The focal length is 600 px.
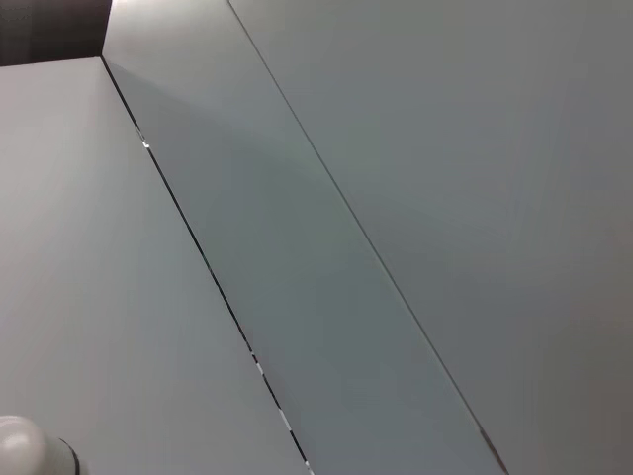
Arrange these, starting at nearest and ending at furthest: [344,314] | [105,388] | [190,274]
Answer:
[344,314] < [105,388] < [190,274]

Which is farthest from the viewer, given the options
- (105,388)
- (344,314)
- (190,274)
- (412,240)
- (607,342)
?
(190,274)

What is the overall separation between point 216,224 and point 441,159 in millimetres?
489

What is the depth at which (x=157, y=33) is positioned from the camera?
3.129ft

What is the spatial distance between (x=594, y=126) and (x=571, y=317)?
0.535 ft

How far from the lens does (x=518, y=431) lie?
593mm

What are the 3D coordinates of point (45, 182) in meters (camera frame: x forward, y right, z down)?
(0.996, -0.457, -0.093)

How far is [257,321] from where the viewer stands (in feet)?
3.126

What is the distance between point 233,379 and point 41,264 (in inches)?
13.66

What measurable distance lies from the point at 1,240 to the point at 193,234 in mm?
293

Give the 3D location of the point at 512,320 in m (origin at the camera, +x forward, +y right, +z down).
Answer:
(0.564, 0.178, 0.076)

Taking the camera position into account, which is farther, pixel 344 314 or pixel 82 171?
pixel 82 171

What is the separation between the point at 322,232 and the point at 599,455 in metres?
0.385

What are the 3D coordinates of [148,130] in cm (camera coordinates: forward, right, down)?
(107.5, -31.1, -19.5)

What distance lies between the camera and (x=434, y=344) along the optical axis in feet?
2.137

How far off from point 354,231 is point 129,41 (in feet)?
1.984

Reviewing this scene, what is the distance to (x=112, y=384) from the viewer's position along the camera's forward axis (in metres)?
0.888

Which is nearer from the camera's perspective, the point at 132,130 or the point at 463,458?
the point at 463,458

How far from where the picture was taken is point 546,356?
1.793ft

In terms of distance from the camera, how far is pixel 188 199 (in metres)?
1.026

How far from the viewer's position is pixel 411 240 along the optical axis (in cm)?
63.7

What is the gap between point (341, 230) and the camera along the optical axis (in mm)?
723

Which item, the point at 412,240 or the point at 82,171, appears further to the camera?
the point at 82,171
